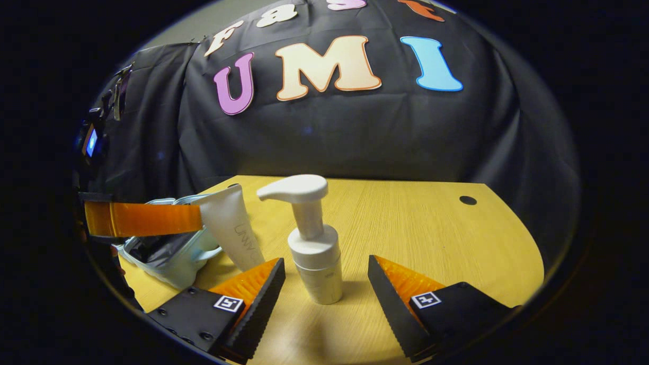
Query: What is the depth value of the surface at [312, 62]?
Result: 46.7 cm
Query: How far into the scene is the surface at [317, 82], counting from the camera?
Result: 49.7 cm
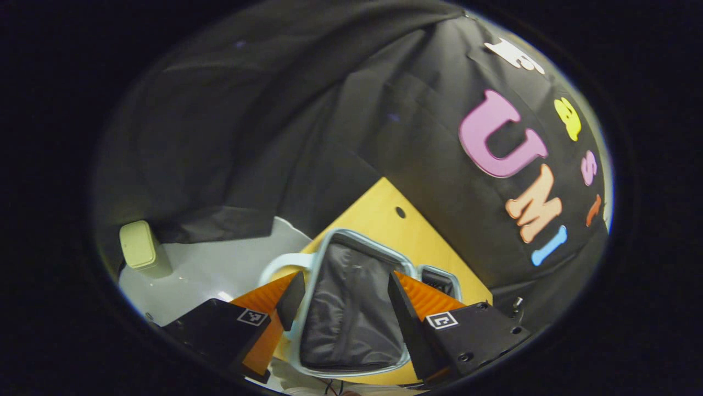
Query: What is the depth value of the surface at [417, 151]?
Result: 60.2 cm
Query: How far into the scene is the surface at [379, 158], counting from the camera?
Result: 69.7 cm
